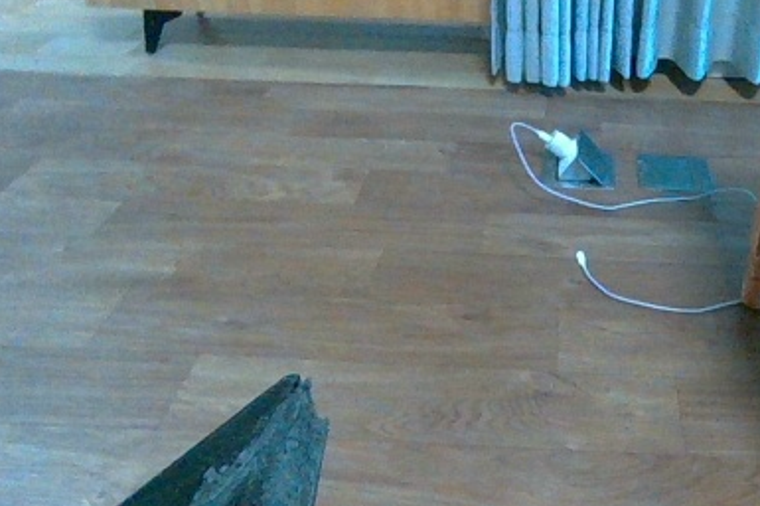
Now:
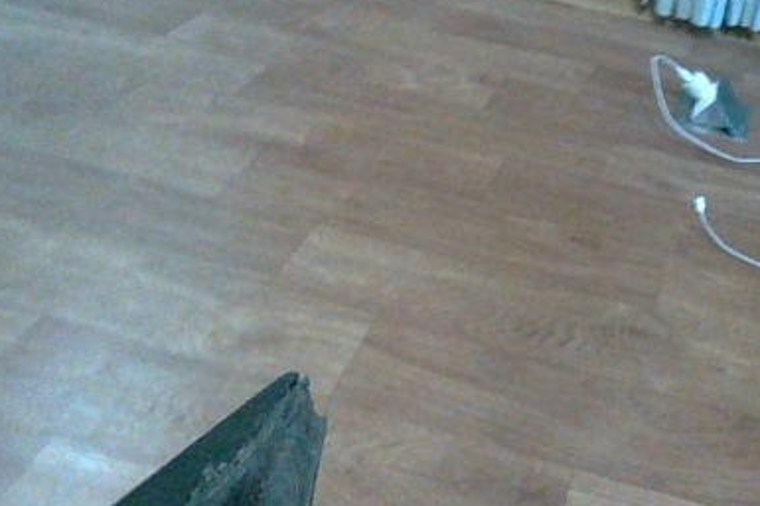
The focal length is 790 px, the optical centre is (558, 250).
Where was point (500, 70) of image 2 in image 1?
[364, 163]
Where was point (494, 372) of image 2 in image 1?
[407, 467]
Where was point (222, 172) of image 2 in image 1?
[88, 320]
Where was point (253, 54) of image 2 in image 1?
[105, 191]
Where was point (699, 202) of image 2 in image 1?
[580, 256]
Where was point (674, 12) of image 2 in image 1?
[524, 78]
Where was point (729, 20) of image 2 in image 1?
[577, 76]
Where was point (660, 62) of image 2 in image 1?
[518, 128]
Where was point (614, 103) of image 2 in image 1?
[482, 175]
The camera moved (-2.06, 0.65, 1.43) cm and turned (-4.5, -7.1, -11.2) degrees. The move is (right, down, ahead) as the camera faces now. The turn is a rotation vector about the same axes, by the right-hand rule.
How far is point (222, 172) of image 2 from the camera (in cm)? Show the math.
In image 1: (88, 320)
Lens distortion: small
Without the rotation = (88, 320) rotated by (4.5, 7.1, 11.2) degrees = (213, 178)
Disparity in x = 213 − 222 = -9 px, too small to triangulate
Depth by eye ≈ 101.8 cm
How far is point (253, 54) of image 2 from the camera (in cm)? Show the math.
In image 1: (105, 191)
Lens distortion: small
Without the rotation = (105, 191) rotated by (4.5, 7.1, 11.2) degrees = (246, 60)
Disparity in x = 246 − 253 = -7 px, too small to triangulate
Depth by eye ≈ 126.9 cm
